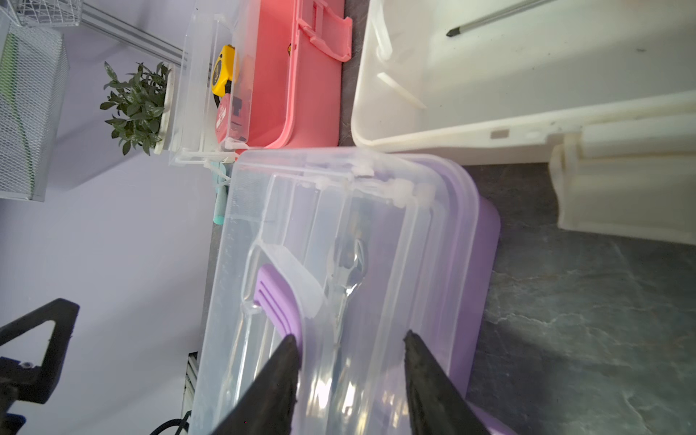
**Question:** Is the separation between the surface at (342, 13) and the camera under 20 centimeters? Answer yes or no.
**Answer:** No.

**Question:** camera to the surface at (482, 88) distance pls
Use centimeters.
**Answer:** Roughly 17.4 centimeters from the viewpoint.

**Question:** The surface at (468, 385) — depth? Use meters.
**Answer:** I'd say 0.162 meters.

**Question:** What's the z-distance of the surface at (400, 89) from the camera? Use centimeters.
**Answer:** The camera is 18.8 centimeters from the surface at (400, 89).

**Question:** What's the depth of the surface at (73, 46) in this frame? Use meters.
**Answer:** Its depth is about 0.507 meters.

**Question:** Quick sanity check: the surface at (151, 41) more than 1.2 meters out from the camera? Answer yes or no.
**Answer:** No.

